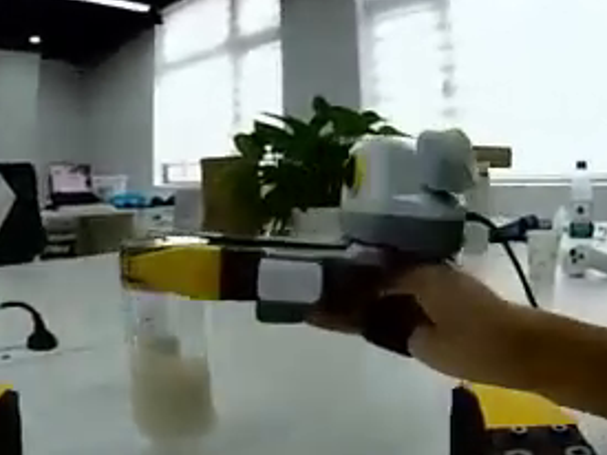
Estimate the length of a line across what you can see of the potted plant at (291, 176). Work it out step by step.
Physical span ≈ 29.6 cm
Endpoints: (263, 221), (335, 107)
Span in the image = √((335 - 263)² + (221 - 107)²) = 135 px
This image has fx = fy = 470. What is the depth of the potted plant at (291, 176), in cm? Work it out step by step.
Depth = focal length · physical span / span in the image = 470 · 29.6 / 135 = 103.1 cm
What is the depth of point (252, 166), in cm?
108.6
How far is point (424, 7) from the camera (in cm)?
239.7
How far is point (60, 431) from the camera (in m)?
0.305
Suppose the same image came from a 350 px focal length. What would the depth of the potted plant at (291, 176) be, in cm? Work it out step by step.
Depth = focal length · physical span / span in the image = 350 · 29.6 / 135 = 76.7 cm
